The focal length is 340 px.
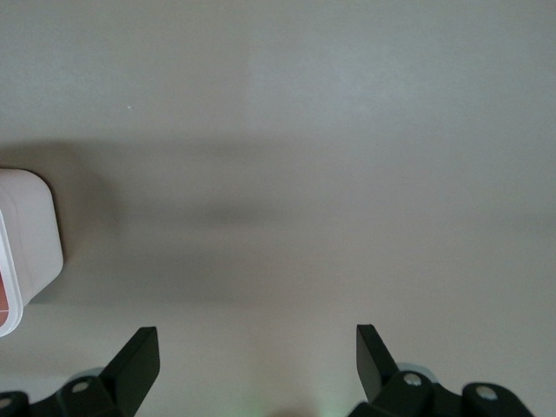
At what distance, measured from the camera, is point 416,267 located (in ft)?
1.828

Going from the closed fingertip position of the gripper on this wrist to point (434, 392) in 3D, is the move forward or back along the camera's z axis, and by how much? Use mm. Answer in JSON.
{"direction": "back", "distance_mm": 64}

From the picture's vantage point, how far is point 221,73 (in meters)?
0.480

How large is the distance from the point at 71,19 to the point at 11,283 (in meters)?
0.366

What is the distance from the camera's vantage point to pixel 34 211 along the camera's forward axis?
18.99 inches

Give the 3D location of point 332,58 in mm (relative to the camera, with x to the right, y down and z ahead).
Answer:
(73, -212, 469)

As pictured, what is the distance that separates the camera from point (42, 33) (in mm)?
472

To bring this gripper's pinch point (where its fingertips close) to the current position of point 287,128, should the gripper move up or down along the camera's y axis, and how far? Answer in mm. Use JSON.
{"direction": "up", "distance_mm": 181}

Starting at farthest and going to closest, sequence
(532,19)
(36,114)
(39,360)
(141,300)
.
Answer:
(39,360)
(141,300)
(36,114)
(532,19)

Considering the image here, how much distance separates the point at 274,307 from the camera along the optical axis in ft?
1.935

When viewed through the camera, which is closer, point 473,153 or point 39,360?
point 473,153

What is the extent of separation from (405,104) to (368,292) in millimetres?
308

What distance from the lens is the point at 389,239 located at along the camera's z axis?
0.544 meters

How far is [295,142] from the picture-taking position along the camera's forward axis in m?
0.505

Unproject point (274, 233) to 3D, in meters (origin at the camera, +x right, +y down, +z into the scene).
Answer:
(-0.008, 0.038, 0.549)

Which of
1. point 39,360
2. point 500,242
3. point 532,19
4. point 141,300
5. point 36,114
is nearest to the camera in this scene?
point 532,19

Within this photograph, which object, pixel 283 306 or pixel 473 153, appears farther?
pixel 283 306

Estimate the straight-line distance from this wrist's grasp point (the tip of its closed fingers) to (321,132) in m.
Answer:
0.385

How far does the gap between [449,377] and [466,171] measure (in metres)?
0.388

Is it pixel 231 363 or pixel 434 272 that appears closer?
pixel 434 272

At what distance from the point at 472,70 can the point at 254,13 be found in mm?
312

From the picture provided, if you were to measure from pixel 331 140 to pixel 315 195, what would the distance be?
0.088 metres

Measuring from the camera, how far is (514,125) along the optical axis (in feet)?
1.592

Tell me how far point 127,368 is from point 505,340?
2.227 feet

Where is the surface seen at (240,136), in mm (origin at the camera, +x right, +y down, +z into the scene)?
(-60, -110, 505)

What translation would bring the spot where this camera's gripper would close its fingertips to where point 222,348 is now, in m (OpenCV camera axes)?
(-0.095, 0.197, 0.456)

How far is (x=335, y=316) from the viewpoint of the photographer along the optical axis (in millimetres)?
591
